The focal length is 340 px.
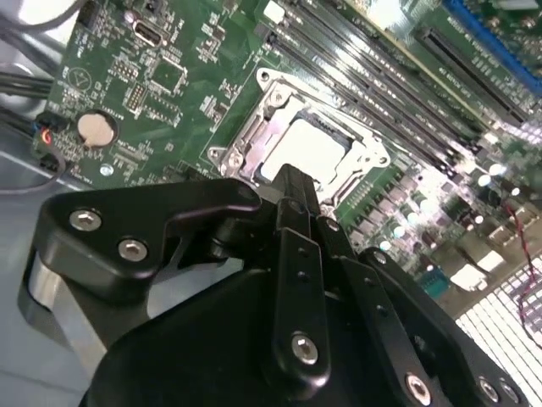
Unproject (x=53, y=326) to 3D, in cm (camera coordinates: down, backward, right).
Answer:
(2.8, -7.6, -4.9)

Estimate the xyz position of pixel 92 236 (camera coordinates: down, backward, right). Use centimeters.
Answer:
(0.7, -6.9, -3.7)

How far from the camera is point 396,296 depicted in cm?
10.4

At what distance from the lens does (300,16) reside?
175 millimetres

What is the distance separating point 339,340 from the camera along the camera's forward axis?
77 mm

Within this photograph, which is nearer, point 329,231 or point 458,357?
point 458,357

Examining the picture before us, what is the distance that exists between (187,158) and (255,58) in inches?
2.91

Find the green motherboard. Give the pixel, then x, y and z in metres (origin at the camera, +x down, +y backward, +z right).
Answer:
(126,94), at (-0.062, -0.193, -0.083)

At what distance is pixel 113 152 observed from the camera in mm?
210

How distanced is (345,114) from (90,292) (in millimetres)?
176

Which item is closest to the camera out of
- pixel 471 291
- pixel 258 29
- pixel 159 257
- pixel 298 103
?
pixel 159 257

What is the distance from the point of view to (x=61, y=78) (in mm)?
187

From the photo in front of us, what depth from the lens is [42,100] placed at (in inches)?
8.10

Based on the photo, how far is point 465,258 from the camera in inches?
9.57

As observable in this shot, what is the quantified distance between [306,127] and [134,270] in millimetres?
154

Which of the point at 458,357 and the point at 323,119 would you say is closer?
the point at 458,357

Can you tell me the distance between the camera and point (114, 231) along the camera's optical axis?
7.3 centimetres

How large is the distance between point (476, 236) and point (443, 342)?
0.191 meters
